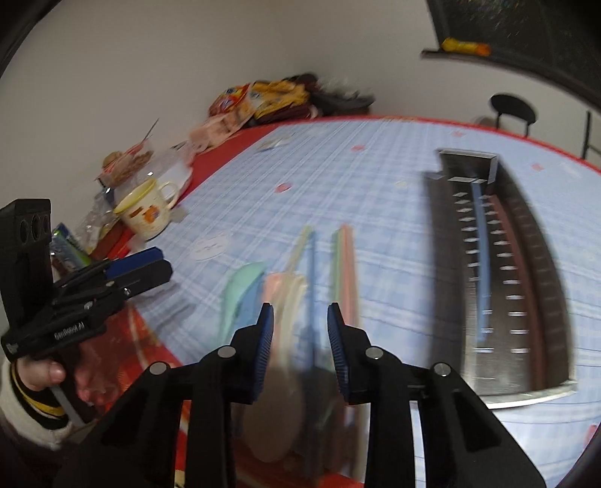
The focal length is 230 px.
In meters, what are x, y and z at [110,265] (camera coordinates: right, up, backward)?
(-0.172, -0.015, -0.159)

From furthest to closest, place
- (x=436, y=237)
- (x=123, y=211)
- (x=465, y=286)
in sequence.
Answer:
1. (x=123, y=211)
2. (x=436, y=237)
3. (x=465, y=286)

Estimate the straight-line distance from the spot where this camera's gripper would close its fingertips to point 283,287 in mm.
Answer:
72

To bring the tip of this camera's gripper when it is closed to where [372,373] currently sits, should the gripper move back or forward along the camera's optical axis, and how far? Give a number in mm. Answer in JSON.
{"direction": "back", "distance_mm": 60}

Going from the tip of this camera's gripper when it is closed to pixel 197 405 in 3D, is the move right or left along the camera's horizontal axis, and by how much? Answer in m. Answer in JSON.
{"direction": "left", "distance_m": 0.030}

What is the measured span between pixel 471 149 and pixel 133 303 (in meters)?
0.59

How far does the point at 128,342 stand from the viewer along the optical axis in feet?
0.69

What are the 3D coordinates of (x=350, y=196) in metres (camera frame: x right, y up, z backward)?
(0.065, 0.068, -0.283)

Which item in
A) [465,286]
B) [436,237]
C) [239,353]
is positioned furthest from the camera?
[436,237]

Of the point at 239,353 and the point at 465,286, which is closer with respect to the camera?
the point at 239,353

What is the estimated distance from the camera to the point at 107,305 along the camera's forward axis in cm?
10.6

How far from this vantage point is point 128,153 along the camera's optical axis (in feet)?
1.25

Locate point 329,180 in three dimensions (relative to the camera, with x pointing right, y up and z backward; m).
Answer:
(0.044, 0.100, -0.322)

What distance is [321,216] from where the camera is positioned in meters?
0.27

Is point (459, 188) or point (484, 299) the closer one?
point (484, 299)

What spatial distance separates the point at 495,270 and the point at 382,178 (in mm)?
194

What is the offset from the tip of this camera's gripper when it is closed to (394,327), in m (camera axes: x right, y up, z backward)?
(0.070, -0.021, -0.026)

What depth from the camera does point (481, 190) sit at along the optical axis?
0.22 meters

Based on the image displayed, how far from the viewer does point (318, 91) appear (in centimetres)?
88.1

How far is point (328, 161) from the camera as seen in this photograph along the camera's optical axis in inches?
14.58

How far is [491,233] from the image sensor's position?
178 mm

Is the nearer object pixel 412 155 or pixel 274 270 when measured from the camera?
pixel 274 270

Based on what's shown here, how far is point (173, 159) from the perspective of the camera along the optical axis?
1.414 feet

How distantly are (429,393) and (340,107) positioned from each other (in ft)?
3.58

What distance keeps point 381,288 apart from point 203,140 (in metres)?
0.78

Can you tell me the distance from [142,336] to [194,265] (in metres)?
0.11

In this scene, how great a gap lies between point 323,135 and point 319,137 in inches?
0.53
